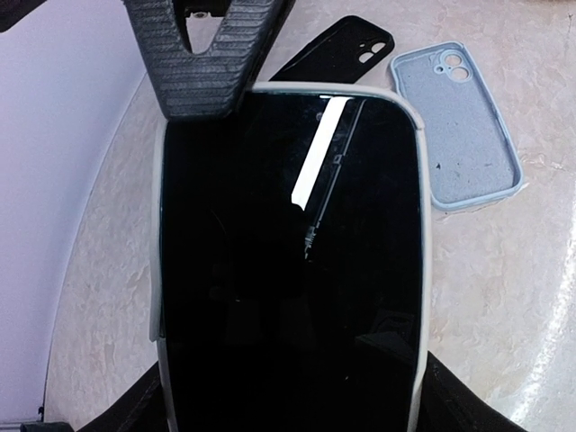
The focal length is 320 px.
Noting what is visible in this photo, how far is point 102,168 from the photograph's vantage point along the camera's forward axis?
465 mm

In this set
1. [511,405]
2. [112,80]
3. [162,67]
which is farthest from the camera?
[112,80]

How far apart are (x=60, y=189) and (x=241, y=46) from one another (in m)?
0.538

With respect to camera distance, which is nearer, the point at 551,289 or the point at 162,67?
the point at 162,67

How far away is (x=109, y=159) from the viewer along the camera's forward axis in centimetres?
45.9

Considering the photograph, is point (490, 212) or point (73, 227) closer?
point (490, 212)

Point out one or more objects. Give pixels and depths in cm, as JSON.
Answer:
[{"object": "pale phone case", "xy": [419, 180], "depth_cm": 7.8}]

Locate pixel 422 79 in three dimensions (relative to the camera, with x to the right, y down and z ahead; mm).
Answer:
(118, -121, 246)

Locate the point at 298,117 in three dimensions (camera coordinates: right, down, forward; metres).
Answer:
(0.002, -0.025, 0.079)

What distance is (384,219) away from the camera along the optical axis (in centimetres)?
7.8

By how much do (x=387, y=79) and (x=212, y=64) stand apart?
0.243 m

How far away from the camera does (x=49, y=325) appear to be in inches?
18.18

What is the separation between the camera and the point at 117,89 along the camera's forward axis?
19.17 inches

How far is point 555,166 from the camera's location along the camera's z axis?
0.180 metres

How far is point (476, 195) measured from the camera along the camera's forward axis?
20.5 cm

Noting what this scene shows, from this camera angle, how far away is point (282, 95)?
0.259ft

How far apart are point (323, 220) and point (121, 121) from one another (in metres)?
0.557

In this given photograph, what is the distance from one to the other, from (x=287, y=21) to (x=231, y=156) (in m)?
0.360
